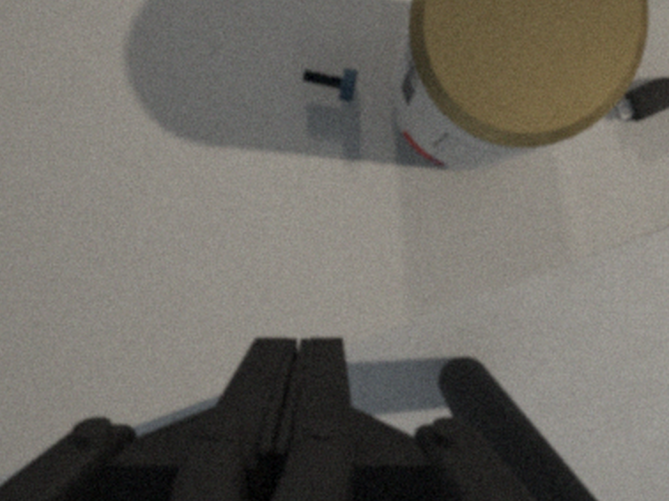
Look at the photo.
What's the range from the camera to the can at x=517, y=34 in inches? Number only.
7.5

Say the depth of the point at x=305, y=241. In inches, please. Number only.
12.0

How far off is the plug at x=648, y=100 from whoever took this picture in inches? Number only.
11.3

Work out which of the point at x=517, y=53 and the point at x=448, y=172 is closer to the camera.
point at x=517, y=53

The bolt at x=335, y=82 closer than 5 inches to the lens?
No.

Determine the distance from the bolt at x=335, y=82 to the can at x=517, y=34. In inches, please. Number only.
4.6

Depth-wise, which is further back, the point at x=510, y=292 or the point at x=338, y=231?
point at x=510, y=292

